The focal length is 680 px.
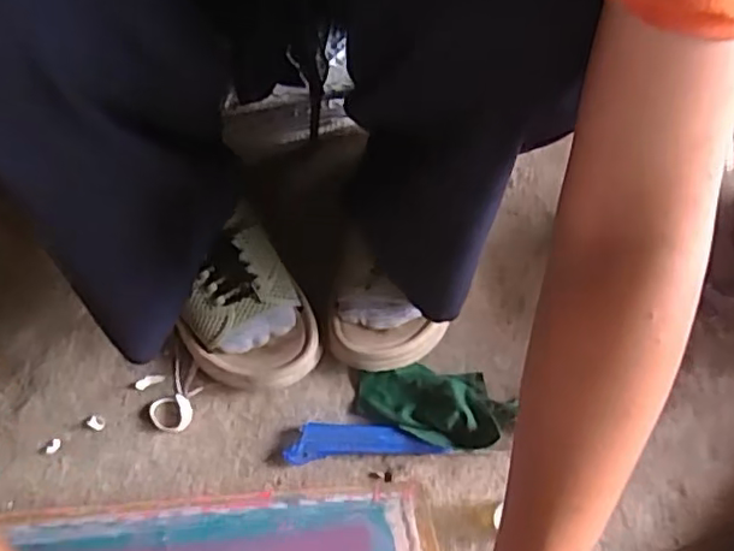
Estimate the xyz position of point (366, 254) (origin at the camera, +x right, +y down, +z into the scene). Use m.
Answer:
(0.000, -0.017, 0.554)

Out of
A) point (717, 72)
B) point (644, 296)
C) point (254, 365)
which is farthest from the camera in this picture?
point (254, 365)

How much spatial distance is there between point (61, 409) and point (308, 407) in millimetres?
203

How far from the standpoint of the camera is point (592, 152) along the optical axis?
0.855ft

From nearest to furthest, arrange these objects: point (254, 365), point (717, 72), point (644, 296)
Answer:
point (717, 72) < point (644, 296) < point (254, 365)

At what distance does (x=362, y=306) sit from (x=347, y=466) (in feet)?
0.432

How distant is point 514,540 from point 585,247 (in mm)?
140

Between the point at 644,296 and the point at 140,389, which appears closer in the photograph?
the point at 644,296

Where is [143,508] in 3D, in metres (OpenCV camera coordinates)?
(-0.168, 0.176, 0.515)

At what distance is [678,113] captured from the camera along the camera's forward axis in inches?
9.18

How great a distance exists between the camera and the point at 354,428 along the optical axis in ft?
1.826

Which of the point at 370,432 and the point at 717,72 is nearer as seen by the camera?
the point at 717,72

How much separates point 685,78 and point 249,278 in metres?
0.375

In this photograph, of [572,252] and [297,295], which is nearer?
[572,252]

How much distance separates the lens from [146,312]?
46.1 centimetres

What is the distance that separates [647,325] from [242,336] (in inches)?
14.03

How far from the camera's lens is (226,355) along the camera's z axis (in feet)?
1.810

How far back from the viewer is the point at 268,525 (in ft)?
1.631

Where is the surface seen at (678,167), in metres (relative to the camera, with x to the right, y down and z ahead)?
(0.109, -0.038, 0.240)

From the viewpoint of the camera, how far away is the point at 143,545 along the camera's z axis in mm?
478

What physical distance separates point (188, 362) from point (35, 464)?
0.142 m

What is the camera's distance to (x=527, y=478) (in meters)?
0.306

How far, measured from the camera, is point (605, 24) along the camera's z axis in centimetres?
24.4
